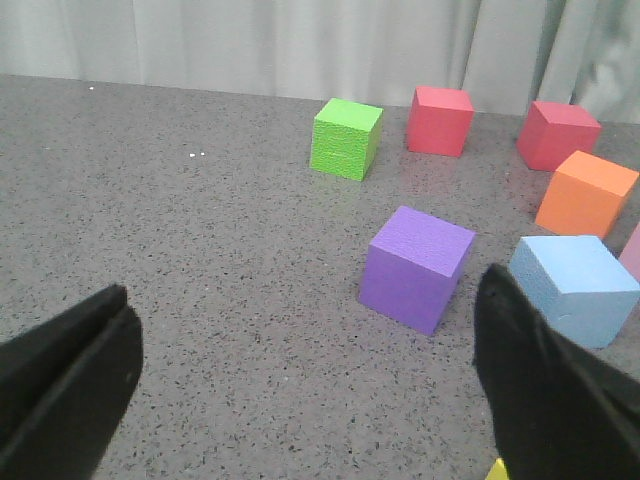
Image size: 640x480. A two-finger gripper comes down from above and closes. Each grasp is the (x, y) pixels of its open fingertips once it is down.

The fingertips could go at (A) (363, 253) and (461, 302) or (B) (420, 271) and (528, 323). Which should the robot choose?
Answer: A

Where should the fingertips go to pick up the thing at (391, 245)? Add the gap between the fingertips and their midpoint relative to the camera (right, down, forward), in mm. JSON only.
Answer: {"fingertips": [[366, 248], [468, 291]], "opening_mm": 83, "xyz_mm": [72, 39, 373]}

